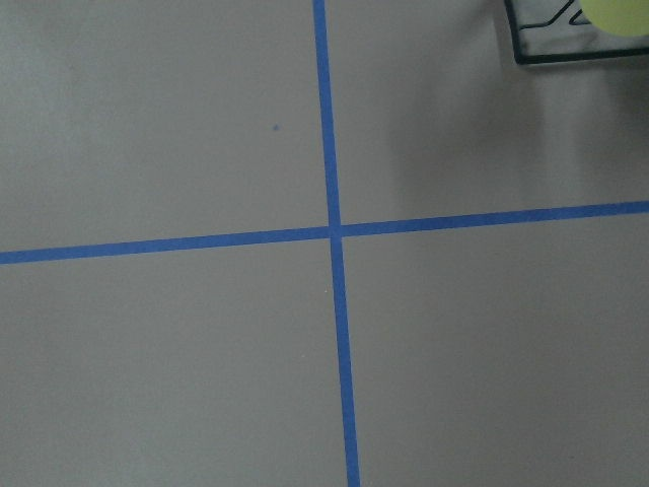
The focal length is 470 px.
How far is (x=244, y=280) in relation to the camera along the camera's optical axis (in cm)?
39.3

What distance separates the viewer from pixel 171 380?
390mm

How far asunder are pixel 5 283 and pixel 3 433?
125 mm

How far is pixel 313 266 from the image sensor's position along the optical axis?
393mm

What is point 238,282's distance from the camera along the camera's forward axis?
1.291 ft

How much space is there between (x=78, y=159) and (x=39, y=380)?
0.19 meters

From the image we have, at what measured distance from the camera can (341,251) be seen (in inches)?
15.48

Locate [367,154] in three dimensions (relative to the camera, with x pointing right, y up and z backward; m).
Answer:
(0.036, 0.077, -0.398)

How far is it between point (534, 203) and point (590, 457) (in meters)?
0.21

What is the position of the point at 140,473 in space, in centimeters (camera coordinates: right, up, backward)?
(-15.1, -18.7, -38.5)

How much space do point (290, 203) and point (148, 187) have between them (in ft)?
0.40

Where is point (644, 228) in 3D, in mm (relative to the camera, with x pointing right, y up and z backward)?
(265, 14, -388)

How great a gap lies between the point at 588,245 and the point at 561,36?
0.18 metres

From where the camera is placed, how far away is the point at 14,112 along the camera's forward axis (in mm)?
408

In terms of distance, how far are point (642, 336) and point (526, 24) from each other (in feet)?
0.90

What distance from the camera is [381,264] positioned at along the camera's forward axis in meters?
0.39

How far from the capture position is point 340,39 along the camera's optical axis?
1.328 feet

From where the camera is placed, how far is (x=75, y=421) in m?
0.39

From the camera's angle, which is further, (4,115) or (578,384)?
(4,115)
